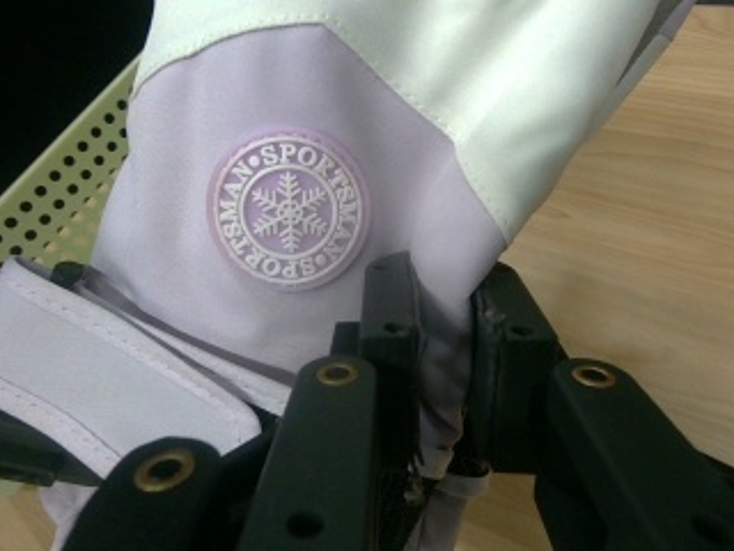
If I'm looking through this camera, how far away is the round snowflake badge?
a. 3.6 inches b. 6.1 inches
a
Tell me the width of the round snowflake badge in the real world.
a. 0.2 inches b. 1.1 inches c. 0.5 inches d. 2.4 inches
b
